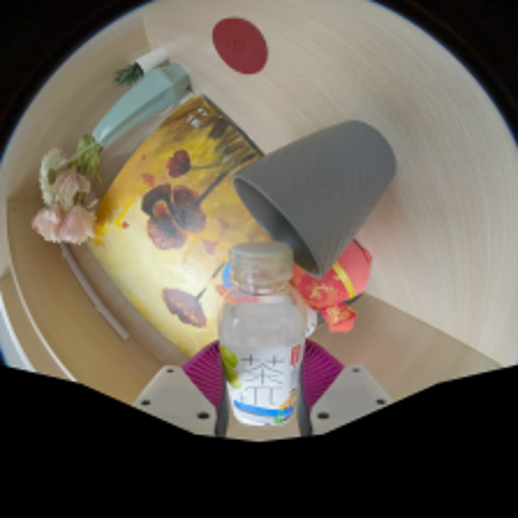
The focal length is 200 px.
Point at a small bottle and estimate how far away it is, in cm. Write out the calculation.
Position in the image: (262, 320)
Edges: (220, 334), (304, 334)
Apparent size = 304 − 220 = 84 px
Actual size ≈ 4.5 cm
Distance = focal length × actual size / apparent size = 200 × 4.5 / 84 = 10.7 cm
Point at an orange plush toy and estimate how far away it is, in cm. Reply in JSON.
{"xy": [348, 278], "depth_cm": 24.4}
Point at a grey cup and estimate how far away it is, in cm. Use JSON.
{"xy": [313, 193], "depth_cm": 9.1}
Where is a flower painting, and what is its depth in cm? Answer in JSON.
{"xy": [165, 230], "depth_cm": 33.0}
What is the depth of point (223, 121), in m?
0.280
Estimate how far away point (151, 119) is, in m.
0.340
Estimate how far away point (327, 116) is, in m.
0.138
